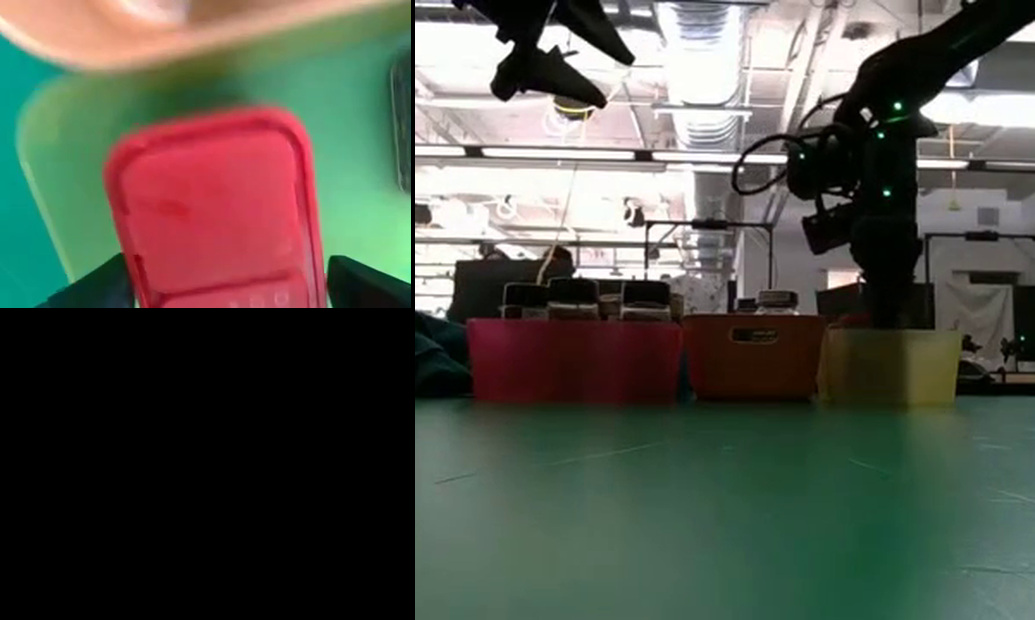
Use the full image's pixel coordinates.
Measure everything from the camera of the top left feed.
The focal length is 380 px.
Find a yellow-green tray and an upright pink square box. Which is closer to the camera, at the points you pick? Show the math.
Yellow-green tray: pixel (57, 147), depth: about 16.5 cm
Upright pink square box: pixel (218, 232), depth: about 8.8 cm
Compare the depths: 8.8 < 16.5
Answer: upright pink square box
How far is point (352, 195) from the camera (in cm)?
16.7
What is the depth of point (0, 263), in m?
0.182
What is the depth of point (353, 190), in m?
0.167
